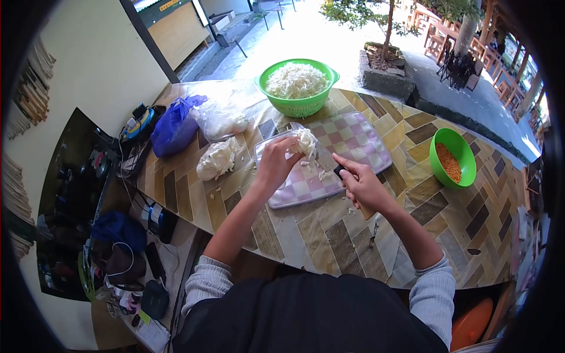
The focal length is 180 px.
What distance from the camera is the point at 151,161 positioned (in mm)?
601

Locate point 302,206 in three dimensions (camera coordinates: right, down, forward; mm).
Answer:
(53, 87, 438)

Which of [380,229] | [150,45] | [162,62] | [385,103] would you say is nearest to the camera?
[380,229]

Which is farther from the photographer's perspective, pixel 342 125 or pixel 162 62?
pixel 162 62

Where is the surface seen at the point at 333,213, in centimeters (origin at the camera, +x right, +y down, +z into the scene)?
(12.8, 10.0, 41.7)

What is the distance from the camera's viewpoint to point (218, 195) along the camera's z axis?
48.6 centimetres

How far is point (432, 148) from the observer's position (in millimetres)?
373

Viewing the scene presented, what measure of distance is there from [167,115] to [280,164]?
1.279 ft

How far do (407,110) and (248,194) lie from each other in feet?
2.006

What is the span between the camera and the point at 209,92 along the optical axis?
700mm

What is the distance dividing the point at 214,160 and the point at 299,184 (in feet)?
0.745

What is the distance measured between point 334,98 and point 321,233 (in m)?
0.445

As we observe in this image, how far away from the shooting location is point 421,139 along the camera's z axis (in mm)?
464

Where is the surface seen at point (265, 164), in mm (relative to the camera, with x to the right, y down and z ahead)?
(-28, -14, 343)

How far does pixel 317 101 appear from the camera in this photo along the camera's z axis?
0.460 m

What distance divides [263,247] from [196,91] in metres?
0.743

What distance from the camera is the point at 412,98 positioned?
1894 mm

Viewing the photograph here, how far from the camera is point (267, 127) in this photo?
1.846 ft

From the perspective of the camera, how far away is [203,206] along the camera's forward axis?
479 millimetres

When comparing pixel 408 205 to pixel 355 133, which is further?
pixel 355 133

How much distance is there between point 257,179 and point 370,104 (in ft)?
1.582

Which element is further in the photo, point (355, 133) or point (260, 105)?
point (260, 105)

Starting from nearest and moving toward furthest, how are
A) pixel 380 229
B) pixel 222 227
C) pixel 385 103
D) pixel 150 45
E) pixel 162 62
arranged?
pixel 222 227 < pixel 380 229 < pixel 385 103 < pixel 150 45 < pixel 162 62
